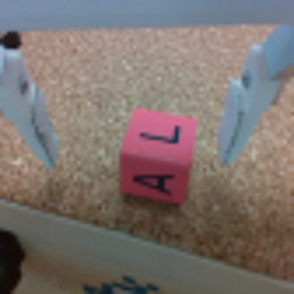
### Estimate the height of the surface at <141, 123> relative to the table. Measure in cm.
3.7 centimeters

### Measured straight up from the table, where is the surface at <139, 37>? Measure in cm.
0.0 centimeters

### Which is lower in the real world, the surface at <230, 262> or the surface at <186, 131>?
the surface at <230, 262>

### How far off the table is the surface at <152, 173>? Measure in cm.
2.5 centimeters

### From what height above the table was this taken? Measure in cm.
17.8 centimeters

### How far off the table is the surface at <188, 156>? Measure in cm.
3.7 centimeters

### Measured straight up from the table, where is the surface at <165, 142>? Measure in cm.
3.7 centimeters

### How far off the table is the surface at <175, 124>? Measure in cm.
3.6 centimeters

